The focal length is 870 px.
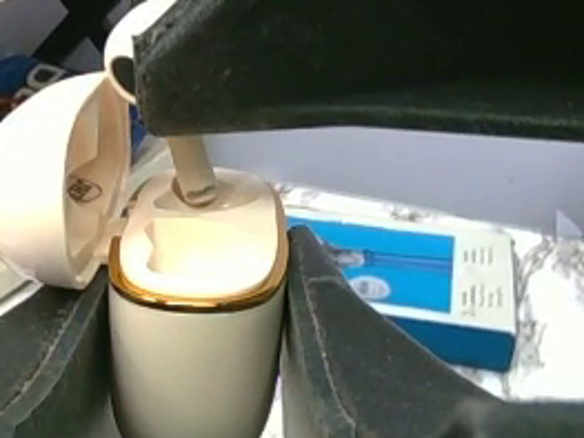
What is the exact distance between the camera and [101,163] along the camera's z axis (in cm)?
12.1

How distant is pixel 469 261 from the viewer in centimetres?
62.2

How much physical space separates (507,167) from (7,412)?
0.71 m

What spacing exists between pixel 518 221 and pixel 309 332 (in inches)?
27.62

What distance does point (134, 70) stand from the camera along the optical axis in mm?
122

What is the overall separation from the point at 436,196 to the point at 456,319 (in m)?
0.23

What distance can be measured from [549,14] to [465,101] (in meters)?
0.02

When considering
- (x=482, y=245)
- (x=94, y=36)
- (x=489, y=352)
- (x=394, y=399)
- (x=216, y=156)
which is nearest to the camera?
(x=394, y=399)

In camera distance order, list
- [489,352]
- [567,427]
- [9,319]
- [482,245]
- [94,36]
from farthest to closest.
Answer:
[94,36], [482,245], [489,352], [9,319], [567,427]

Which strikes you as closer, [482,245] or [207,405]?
[207,405]

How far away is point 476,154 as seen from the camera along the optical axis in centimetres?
75.0

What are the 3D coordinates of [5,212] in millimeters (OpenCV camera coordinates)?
(-33, -1, 99)

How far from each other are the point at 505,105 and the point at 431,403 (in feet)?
0.18

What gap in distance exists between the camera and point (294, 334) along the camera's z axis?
0.10 metres

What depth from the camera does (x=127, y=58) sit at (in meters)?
0.12

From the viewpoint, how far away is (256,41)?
0.367ft

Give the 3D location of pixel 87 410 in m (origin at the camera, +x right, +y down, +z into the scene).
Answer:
(-0.025, 0.023, 0.107)

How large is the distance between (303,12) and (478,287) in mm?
507

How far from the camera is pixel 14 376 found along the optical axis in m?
0.09

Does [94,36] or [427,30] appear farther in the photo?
[94,36]

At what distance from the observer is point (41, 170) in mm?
98

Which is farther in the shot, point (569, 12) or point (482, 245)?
point (482, 245)

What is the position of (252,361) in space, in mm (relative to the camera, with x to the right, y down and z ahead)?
(-5, 17, 106)
